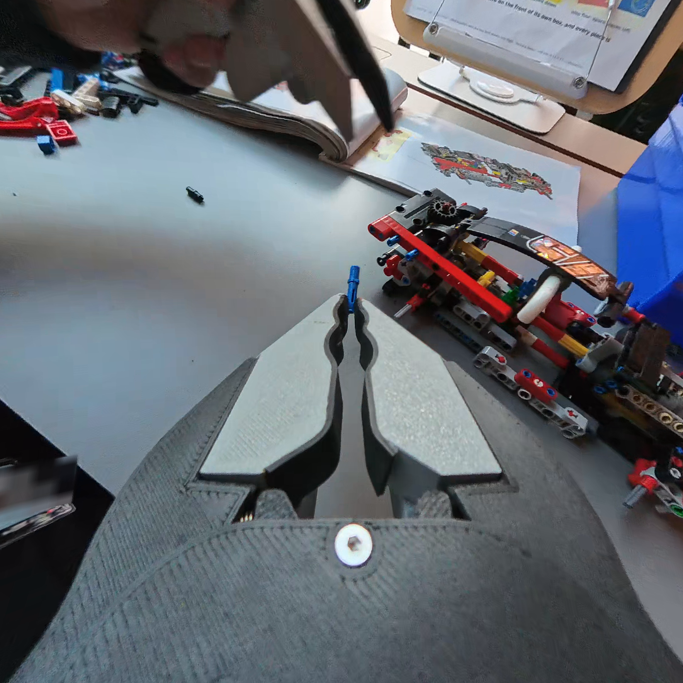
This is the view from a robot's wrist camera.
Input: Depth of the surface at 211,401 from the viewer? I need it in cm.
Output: 8.3 cm
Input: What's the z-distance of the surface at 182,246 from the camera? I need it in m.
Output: 0.227 m
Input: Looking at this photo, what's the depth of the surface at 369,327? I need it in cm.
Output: 11.2 cm
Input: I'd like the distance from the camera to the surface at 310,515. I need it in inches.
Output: 5.9 in
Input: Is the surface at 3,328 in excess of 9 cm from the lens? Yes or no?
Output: yes
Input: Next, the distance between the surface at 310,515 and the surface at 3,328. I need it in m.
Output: 0.195 m
